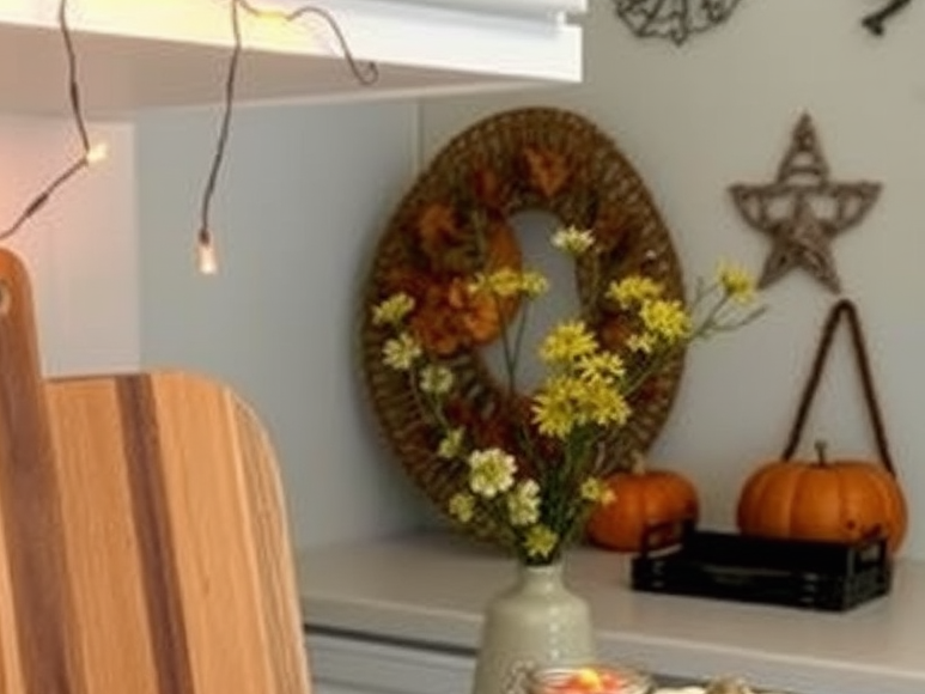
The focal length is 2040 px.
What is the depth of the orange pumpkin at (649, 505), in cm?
280.9
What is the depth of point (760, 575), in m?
2.508
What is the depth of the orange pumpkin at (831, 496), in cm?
264.1
